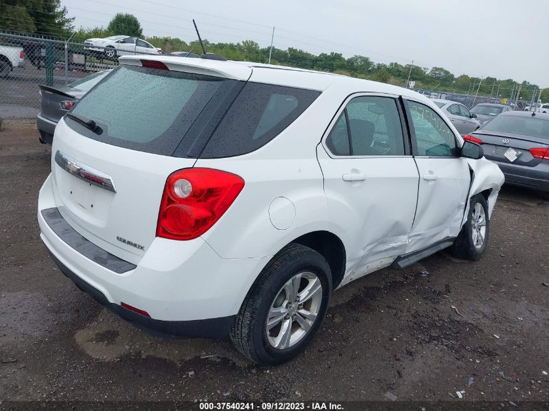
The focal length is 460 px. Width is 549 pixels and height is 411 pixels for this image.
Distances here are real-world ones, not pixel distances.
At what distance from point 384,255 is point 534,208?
5398 mm

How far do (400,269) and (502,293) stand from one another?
941 mm

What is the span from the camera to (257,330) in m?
2.53

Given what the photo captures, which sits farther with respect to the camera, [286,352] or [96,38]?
[96,38]

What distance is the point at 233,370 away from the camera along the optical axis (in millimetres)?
2781

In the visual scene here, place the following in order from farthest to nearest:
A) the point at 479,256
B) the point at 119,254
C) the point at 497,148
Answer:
1. the point at 497,148
2. the point at 479,256
3. the point at 119,254

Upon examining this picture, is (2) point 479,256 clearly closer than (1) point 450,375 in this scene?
No

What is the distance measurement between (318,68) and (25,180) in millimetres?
18822

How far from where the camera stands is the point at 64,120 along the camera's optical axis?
9.95 ft

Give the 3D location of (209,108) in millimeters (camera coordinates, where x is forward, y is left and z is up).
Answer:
(2361, 337, 503)

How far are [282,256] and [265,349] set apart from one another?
0.57m

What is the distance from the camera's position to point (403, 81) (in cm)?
2893

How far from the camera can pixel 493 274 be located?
184 inches

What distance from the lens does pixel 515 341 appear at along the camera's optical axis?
11.3 ft

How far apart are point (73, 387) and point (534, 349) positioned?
3141 mm

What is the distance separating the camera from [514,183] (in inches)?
299

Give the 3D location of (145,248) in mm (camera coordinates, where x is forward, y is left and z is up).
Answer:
(2284, 648, -214)

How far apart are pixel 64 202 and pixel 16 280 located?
3.94 feet

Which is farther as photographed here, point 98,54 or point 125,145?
point 98,54

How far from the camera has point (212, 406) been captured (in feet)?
8.17

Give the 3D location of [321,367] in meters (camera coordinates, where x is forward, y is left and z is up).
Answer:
(2.88, -0.29, -1.02)

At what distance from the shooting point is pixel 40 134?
6588 mm

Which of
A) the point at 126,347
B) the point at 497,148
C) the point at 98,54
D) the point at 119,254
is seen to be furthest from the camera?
the point at 98,54
